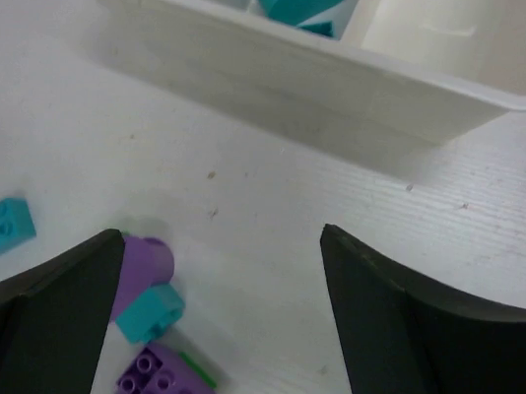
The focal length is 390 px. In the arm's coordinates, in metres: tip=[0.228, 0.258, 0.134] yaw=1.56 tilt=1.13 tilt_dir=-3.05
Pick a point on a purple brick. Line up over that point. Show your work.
Purple brick: at (158, 388)
Going straight down, the gripper lands at: (266, 253)
Error right in the picture ≈ -0.062 m
Error up in the picture ≈ -0.078 m
Picture right, in the arm's axes = (cos(yaw), sin(yaw)) = (cos(1.56), sin(1.56)) = (0.011, 1.000)
Picture up, in the arm's axes = (-sin(yaw), cos(yaw)) = (-1.000, 0.011)
Move = error right · picture right + error up · picture up = -0.062 · (0.011, 1.000) + (-0.078) · (-1.000, 0.011) = (0.077, -0.063) m
Target = tip + move = (0.228, 0.258) + (0.077, -0.063) = (0.305, 0.195) m
Distance to move = √(0.077² + (-0.063)²) = 0.099 m
Lined up already (within 0.02 m)? 0.099 ≥ 0.02, so no
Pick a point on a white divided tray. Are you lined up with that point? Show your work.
White divided tray: at (440, 51)
Going straight down, the gripper lands at: (266, 253)
Error right in the picture ≈ 0.120 m
Error up in the picture ≈ 0.125 m
Picture right, in the arm's axes = (cos(yaw), sin(yaw)) = (cos(1.56), sin(1.56)) = (0.011, 1.000)
Picture up, in the arm's axes = (-sin(yaw), cos(yaw)) = (-1.000, 0.011)
Move = error right · picture right + error up · picture up = 0.120 · (0.011, 1.000) + 0.125 · (-1.000, 0.011) = (-0.124, 0.121) m
Target = tip + move = (0.228, 0.258) + (-0.124, 0.121) = (0.104, 0.379) m
Distance to move = √((-0.124)² + 0.121²) = 0.173 m
Lined up (within 0.02 m)? 0.173 ≥ 0.02, so no
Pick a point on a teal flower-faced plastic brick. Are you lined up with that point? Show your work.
Teal flower-faced plastic brick: at (0, 227)
Going straight down, the gripper lands at: (266, 253)
Error right in the picture ≈ -0.190 m
Error up in the picture ≈ 0.023 m
Picture right, in the arm's axes = (cos(yaw), sin(yaw)) = (cos(1.56), sin(1.56)) = (0.011, 1.000)
Picture up, in the arm's axes = (-sin(yaw), cos(yaw)) = (-1.000, 0.011)
Move = error right · picture right + error up · picture up = -0.190 · (0.011, 1.000) + 0.023 · (-1.000, 0.011) = (-0.025, -0.190) m
Target = tip + move = (0.228, 0.258) + (-0.025, -0.190) = (0.203, 0.068) m
Distance to move = √((-0.025)² + (-0.190)²) = 0.192 m
Lined up (within 0.02 m)? 0.192 ≥ 0.02, so no
